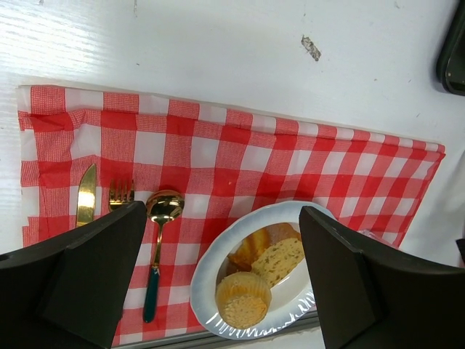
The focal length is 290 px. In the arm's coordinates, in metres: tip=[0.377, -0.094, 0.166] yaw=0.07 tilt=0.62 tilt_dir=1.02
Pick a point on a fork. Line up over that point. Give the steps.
Fork: at (120, 198)
Going straight down, the gripper lands at: (170, 142)
Error right in the image ~ -0.053 m
Error up in the image ~ -0.051 m
Image right, in the arm's axes = (cos(yaw), sin(yaw)) = (cos(0.07), sin(0.07)) = (0.998, 0.070)
Image up, in the arm's axes = (-sin(yaw), cos(yaw)) = (-0.070, 0.998)
Move = error right * image right + error up * image up = -0.053 * (0.998, 0.070) + (-0.051) * (-0.070, 0.998) = (-0.049, -0.055) m
New position = tip + move = (0.377, -0.094) + (-0.049, -0.055) = (0.328, -0.149) m
Distance to move = sqrt((-0.049)**2 + (-0.055)**2) = 0.074 m
Already lined up (within 0.02 m)? 0.074 >= 0.02, so no
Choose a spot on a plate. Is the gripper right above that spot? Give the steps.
Plate: at (293, 294)
Going straight down, the gripper lands at: (170, 142)
Error right in the image ~ 0.149 m
Error up in the image ~ -0.232 m
Image right, in the arm's axes = (cos(yaw), sin(yaw)) = (cos(0.07), sin(0.07)) = (0.998, 0.070)
Image up, in the arm's axes = (-sin(yaw), cos(yaw)) = (-0.070, 0.998)
Move = error right * image right + error up * image up = 0.149 * (0.998, 0.070) + (-0.232) * (-0.070, 0.998) = (0.165, -0.221) m
New position = tip + move = (0.377, -0.094) + (0.165, -0.221) = (0.542, -0.315) m
Distance to move = sqrt(0.165**2 + (-0.221)**2) = 0.276 m
Lined up (within 0.02 m)? 0.276 >= 0.02, so no
